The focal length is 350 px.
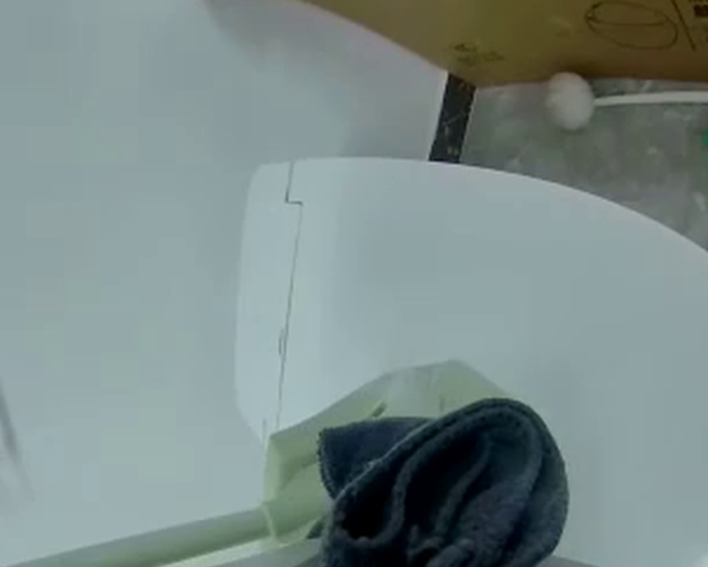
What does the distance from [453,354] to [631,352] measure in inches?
4.30

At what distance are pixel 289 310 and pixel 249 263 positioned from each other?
0.514 ft

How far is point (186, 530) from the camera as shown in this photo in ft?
0.392

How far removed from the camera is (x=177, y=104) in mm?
563

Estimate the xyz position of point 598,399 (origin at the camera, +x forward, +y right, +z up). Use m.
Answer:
(0.137, 0.116, -0.051)

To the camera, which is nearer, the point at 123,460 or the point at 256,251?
the point at 256,251

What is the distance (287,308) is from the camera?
434 millimetres

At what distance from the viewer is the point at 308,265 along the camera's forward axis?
0.391m

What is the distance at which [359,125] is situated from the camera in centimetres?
72.6

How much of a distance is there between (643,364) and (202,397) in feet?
2.489

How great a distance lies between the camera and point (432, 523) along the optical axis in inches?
2.78

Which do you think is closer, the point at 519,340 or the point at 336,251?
the point at 519,340

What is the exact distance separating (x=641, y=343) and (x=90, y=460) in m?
0.890

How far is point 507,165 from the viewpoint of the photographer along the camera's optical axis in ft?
2.445

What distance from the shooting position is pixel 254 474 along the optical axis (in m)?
0.799

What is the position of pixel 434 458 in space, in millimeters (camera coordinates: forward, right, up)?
(80, 20, -44)

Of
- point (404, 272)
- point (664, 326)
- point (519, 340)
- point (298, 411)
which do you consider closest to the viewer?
point (664, 326)

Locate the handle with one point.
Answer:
(99,565)

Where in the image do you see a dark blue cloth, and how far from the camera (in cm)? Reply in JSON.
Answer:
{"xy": [441, 500], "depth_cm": 7.5}
